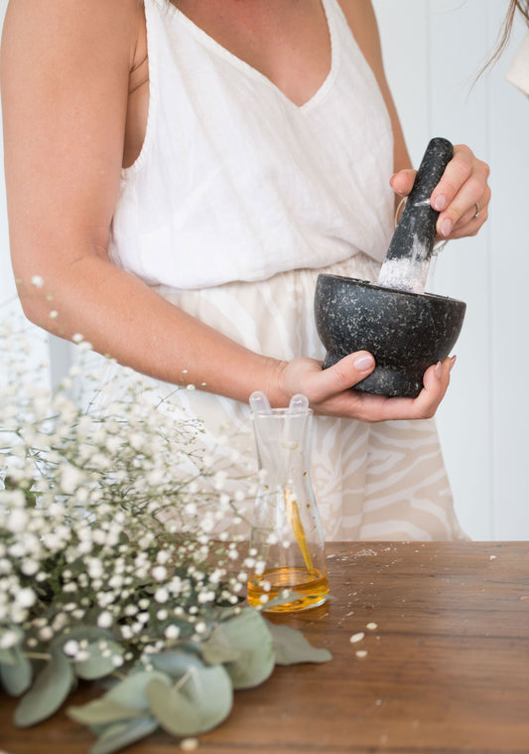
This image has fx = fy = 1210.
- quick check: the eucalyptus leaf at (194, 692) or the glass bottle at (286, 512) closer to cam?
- The eucalyptus leaf is closer.
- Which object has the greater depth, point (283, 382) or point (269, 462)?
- Point (283, 382), by depth.
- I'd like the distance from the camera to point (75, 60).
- Roughly 116.9 cm.
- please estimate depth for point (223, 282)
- About 129.7 cm from the camera.
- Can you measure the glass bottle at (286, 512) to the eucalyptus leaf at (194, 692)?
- I get 19.7 cm.
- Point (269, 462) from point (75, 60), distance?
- That's roughly 45.8 cm.
